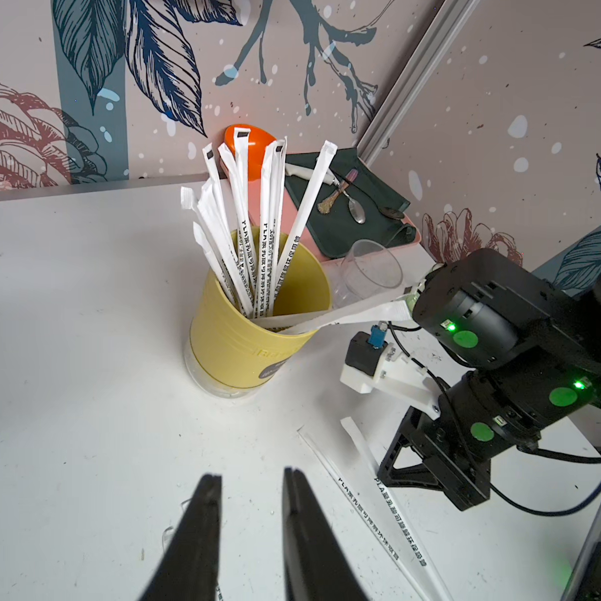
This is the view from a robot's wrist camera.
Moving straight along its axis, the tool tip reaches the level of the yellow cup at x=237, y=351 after 183 mm.
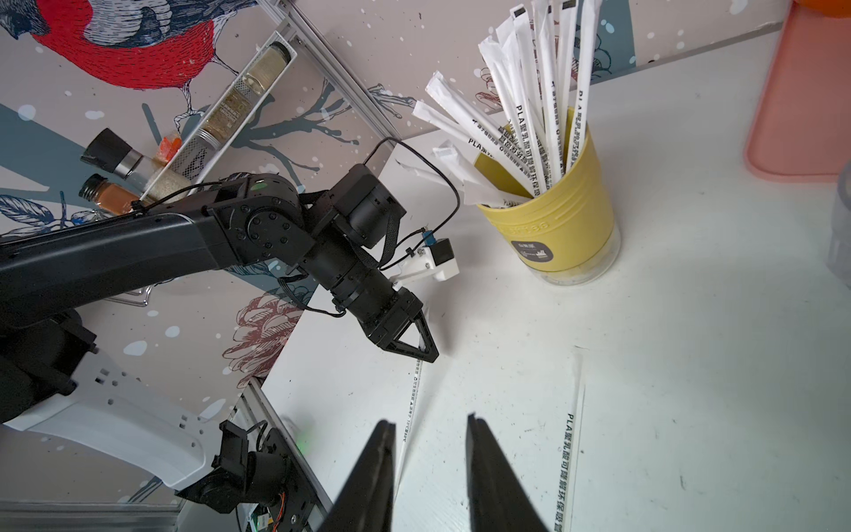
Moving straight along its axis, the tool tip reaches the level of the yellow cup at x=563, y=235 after 199 mm.
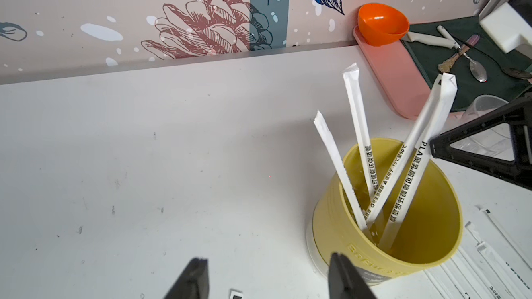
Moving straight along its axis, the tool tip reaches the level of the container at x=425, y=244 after 124 mm.
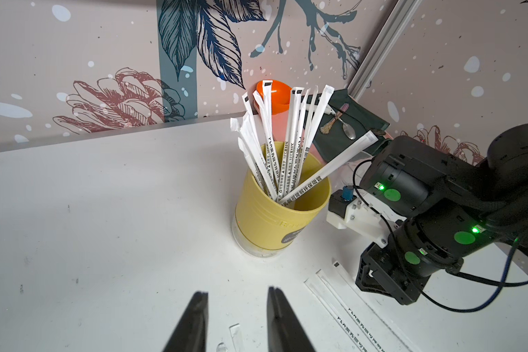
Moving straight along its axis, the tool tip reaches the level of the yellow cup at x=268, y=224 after 182 mm.
